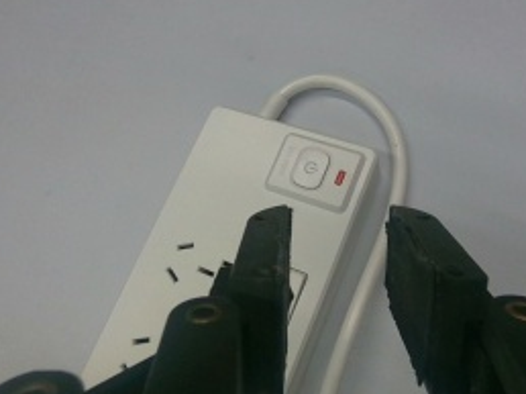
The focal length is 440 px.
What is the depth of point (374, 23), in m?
0.237
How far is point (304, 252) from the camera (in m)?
0.181
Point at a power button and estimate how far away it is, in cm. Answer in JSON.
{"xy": [312, 162], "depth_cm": 19.2}
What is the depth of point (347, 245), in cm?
18.5
